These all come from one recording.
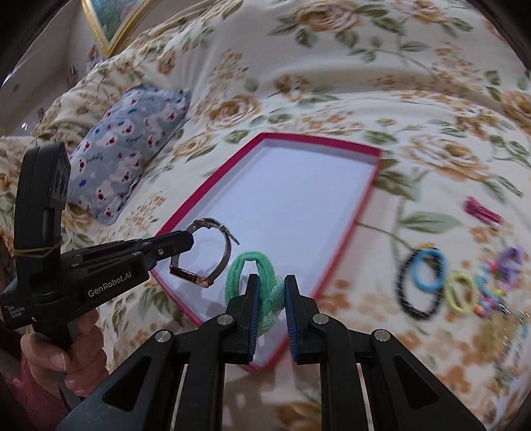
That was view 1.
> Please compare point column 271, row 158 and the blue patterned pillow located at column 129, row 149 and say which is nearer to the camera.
point column 271, row 158
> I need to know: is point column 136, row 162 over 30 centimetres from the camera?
yes
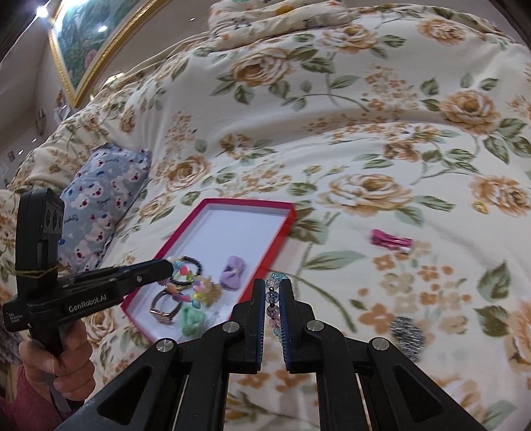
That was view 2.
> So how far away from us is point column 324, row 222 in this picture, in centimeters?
roughly 32.4 centimetres
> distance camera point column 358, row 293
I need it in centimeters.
roughly 21.6 centimetres
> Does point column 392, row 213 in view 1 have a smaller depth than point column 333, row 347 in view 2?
no
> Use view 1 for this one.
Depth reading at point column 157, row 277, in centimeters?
roughly 22.3 centimetres
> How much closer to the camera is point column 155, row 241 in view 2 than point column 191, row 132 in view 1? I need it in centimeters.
11.7 centimetres
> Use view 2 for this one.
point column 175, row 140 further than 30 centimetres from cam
yes
